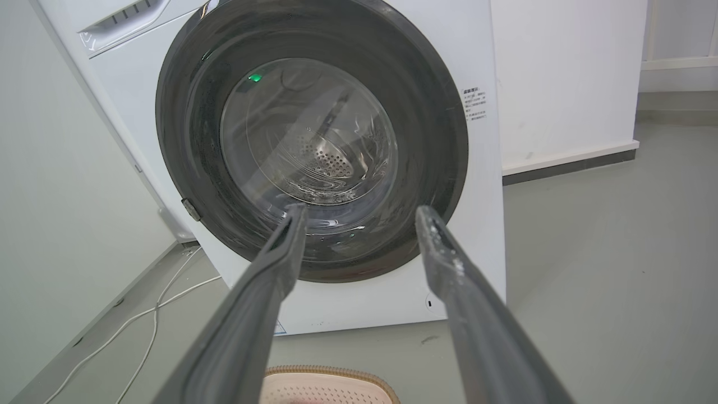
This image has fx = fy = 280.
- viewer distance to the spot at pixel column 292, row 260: 92 millimeters
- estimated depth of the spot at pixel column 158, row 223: 1307 millimeters
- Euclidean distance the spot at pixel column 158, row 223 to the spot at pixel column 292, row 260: 1531 millimeters
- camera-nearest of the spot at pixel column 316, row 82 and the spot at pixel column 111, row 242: The spot at pixel column 316, row 82
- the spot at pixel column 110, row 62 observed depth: 424 millimeters
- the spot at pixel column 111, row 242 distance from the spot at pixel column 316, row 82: 1205 millimeters
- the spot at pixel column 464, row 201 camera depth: 482 millimeters
